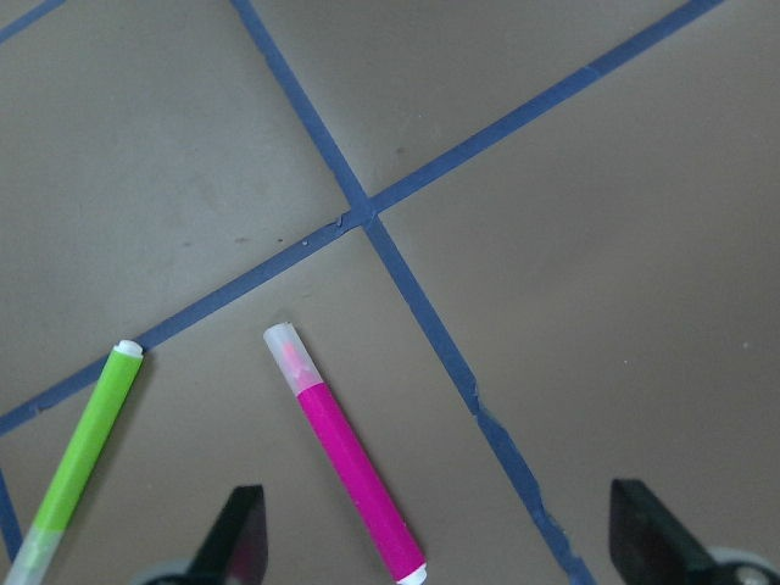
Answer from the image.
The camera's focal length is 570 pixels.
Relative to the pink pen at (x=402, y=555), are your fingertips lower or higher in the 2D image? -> higher
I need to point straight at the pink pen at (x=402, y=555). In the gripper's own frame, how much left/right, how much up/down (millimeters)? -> left 8 mm, down 65 mm
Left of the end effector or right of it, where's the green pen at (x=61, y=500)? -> left
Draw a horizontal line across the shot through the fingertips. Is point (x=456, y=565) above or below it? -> below
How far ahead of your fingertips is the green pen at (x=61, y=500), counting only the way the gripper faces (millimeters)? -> 111 mm
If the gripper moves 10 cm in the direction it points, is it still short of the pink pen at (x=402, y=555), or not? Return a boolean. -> false
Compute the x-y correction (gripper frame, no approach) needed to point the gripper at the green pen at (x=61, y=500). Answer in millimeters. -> left 175 mm, down 57 mm
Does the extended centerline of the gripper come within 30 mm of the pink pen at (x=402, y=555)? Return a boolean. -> false
